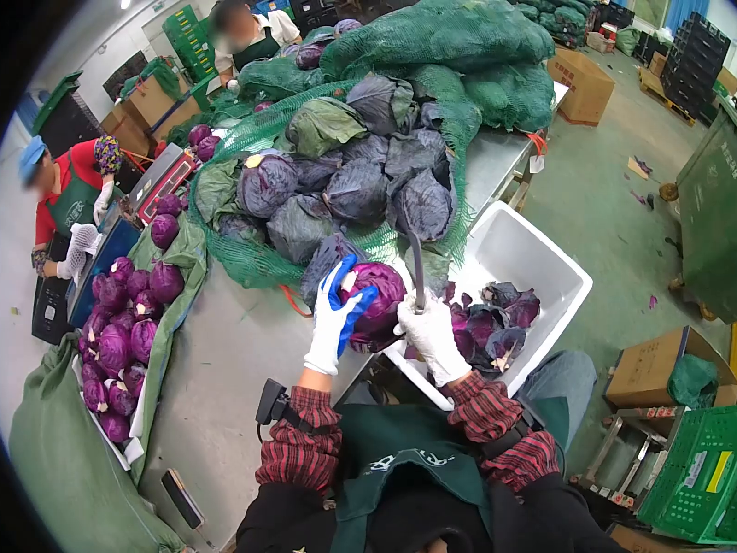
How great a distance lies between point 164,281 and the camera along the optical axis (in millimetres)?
580

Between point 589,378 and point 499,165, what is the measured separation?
0.55 meters

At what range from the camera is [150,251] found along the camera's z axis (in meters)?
0.79

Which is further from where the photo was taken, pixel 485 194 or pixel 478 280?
pixel 478 280

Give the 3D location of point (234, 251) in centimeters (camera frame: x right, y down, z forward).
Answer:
(-27.7, -5.4, 53.5)

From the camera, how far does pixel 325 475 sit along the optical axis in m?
0.33

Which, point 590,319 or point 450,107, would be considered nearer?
point 450,107

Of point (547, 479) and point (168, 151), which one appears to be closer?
point (547, 479)

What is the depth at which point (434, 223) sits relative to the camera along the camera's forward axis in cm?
48.7

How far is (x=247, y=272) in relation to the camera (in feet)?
1.71

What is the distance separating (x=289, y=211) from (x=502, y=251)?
2.483 feet

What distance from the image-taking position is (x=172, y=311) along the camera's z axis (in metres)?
0.62

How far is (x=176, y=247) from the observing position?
0.76 metres

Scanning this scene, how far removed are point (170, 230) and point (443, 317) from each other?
2.799 feet

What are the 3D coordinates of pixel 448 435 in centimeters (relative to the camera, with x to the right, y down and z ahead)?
(16.0, 33.6, 51.2)

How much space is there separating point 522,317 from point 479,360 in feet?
0.84

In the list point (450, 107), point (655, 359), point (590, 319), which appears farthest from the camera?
point (590, 319)

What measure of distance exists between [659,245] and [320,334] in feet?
7.24

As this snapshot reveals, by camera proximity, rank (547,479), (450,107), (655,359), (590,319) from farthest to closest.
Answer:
(590,319) > (655,359) > (450,107) > (547,479)

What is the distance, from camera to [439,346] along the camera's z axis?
371mm

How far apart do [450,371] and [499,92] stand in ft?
2.22

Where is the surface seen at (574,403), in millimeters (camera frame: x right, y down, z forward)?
(398, 250, 404)

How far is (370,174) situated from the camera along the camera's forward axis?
0.54 metres
